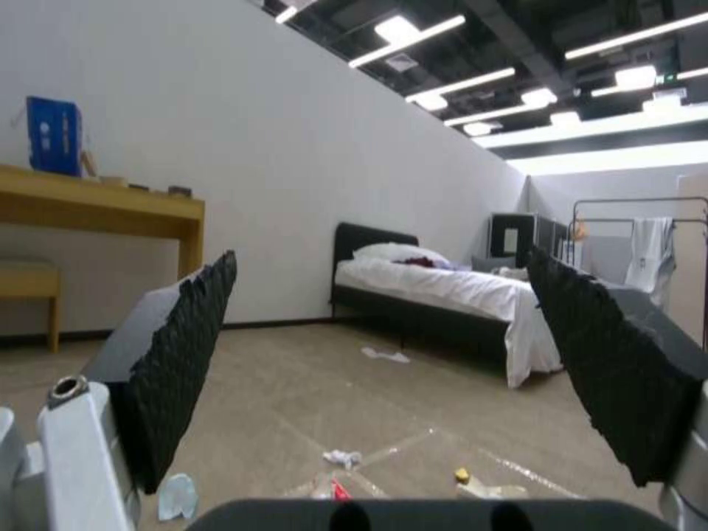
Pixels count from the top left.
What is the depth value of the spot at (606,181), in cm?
605
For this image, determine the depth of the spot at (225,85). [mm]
2943
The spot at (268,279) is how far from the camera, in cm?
330
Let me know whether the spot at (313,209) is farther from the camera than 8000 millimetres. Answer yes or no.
No.
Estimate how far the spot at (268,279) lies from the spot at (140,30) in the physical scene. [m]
1.71
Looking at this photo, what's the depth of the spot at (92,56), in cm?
233
